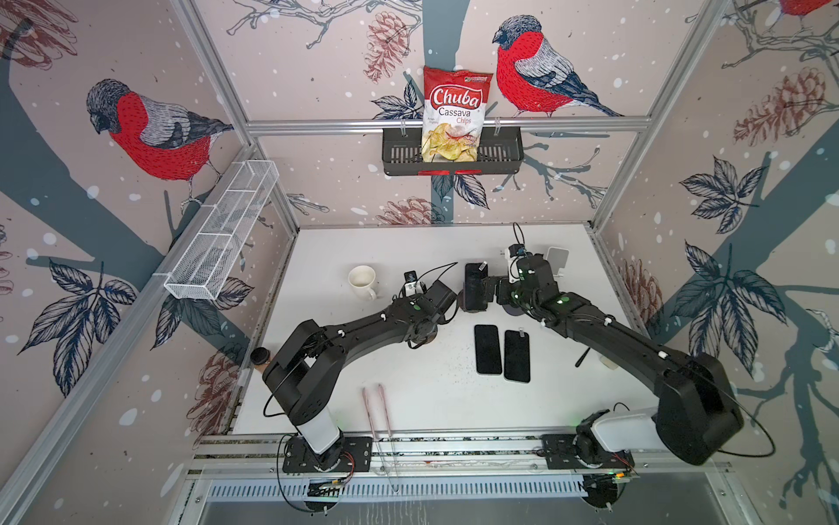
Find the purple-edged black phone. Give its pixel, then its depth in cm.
(473, 270), 94.4 cm
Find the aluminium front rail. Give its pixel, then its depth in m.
(212, 454), 0.762 m
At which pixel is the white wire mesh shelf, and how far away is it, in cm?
(246, 185), 91.6 cm
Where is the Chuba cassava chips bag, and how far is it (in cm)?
(452, 131), 87.5 cm
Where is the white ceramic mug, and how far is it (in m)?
(361, 278), 1.004 m
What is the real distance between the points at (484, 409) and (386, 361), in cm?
29.0
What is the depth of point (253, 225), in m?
0.813
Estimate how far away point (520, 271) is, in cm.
67.4
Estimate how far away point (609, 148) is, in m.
1.027
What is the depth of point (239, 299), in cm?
94.3
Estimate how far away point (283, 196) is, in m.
1.160
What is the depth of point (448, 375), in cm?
87.0
